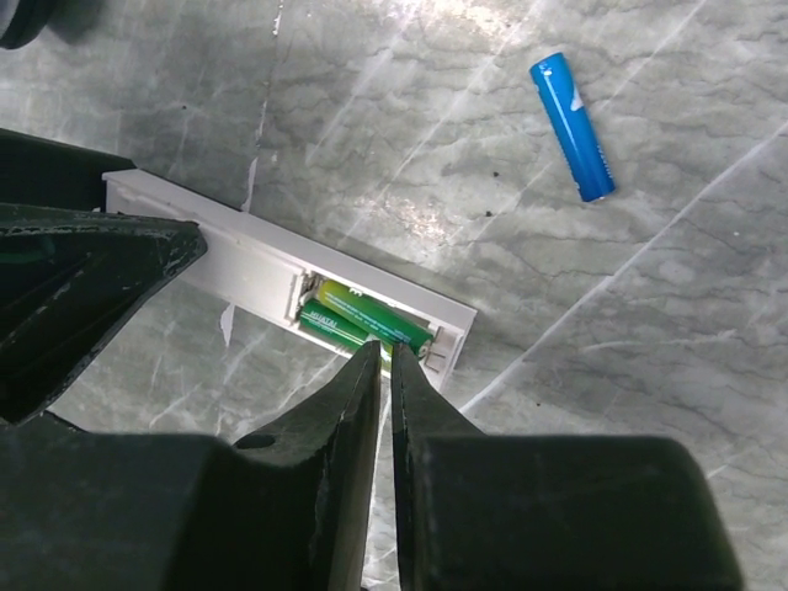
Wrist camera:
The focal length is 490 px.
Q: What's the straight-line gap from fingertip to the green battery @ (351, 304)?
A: Approx. 2.5 centimetres
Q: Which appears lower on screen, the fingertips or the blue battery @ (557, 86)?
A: The fingertips
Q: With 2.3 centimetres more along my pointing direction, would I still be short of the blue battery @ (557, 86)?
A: Yes
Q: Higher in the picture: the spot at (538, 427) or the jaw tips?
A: The jaw tips
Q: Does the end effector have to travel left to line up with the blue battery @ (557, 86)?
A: No
